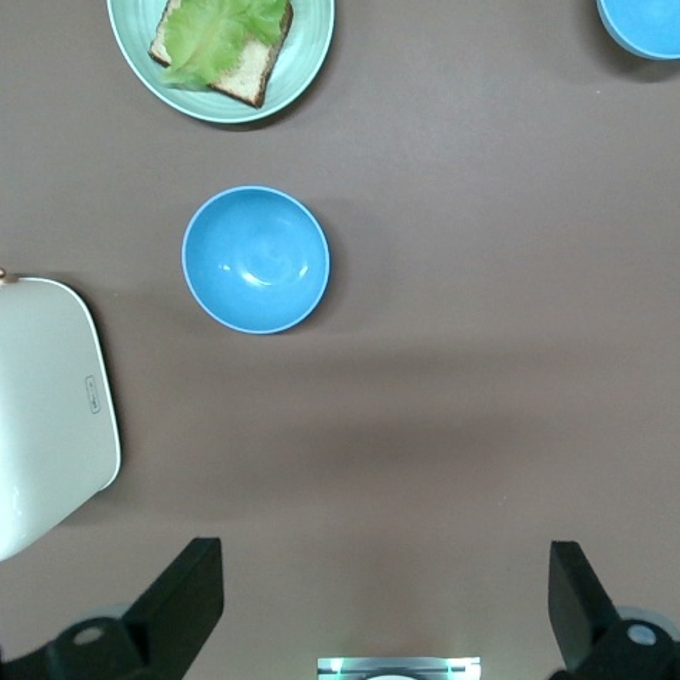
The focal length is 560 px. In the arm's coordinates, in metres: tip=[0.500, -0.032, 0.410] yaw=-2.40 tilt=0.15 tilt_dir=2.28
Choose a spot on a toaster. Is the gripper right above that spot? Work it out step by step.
Toaster: pixel (39, 425)
Where the gripper would land: (415, 305)
Error right in the picture ≈ -0.316 m
Error up in the picture ≈ -0.074 m
Picture right, in the arm's axes = (cos(yaw), sin(yaw)) = (cos(-2.40), sin(-2.40)) = (-0.737, -0.675)
Picture up, in the arm's axes = (-sin(yaw), cos(yaw)) = (0.675, -0.737)
Move = error right × picture right + error up × picture up = -0.316 × (-0.737, -0.675) + (-0.074) × (0.675, -0.737) = (0.183, 0.268) m
Goal = tip + move = (0.500, -0.032) + (0.183, 0.268) = (0.683, 0.236) m
Distance to move = √(0.183² + 0.268²) = 0.325 m
Lined up (within 0.02 m)? 0.325 ≥ 0.02, so no
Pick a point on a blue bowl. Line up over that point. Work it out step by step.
Blue bowl: pixel (255, 256)
Where the gripper would land: (415, 305)
Error right in the picture ≈ -0.157 m
Error up in the picture ≈ 0.053 m
Picture right, in the arm's axes = (cos(yaw), sin(yaw)) = (cos(-2.40), sin(-2.40)) = (-0.737, -0.675)
Picture up, in the arm's axes = (-sin(yaw), cos(yaw)) = (0.675, -0.737)
Move = error right × picture right + error up × picture up = -0.157 × (-0.737, -0.675) + 0.053 × (0.675, -0.737) = (0.151, 0.067) m
Goal = tip + move = (0.500, -0.032) + (0.151, 0.067) = (0.651, 0.035) m
Distance to move = √(0.151² + 0.067²) = 0.165 m
Already lined up (within 0.02 m)? 0.165 ≥ 0.02, so no
